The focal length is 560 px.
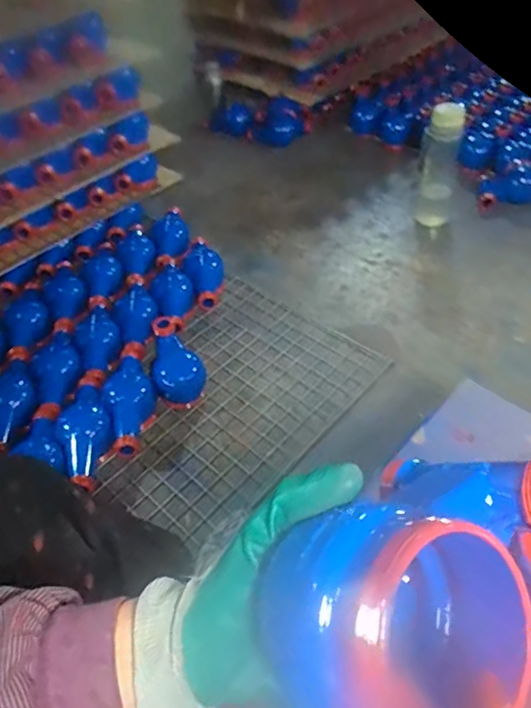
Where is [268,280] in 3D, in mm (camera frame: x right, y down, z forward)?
(6, -162, 1233)

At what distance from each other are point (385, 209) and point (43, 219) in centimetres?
81.2

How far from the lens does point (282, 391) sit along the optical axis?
103.0 centimetres

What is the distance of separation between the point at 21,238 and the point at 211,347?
0.48 meters

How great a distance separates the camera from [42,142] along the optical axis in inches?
43.69

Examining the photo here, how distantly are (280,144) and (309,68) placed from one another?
9.22 inches

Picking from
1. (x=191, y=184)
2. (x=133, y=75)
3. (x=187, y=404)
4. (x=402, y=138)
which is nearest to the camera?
(x=187, y=404)

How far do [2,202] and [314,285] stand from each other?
2.189ft

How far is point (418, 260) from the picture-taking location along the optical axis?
125.9 centimetres

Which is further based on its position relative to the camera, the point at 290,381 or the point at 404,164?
the point at 404,164

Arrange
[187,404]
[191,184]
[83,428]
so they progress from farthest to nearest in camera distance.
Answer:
[191,184], [187,404], [83,428]

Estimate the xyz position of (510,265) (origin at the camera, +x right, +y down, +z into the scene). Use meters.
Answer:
(0.526, -0.189, 1.193)

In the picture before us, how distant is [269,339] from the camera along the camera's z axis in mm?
1121

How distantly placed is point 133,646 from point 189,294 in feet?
2.98

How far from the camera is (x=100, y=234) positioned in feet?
4.29

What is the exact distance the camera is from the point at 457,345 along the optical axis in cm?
101.3

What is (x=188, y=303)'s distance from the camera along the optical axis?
1147mm

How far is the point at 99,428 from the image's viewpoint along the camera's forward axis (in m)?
0.92

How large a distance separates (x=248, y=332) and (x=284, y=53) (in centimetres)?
86.3

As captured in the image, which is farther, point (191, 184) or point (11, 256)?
point (191, 184)

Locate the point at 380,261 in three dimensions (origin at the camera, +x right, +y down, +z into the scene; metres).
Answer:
(0.263, -0.212, 1.274)

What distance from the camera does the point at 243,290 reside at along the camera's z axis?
1198 mm

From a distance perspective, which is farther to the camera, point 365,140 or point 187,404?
point 365,140
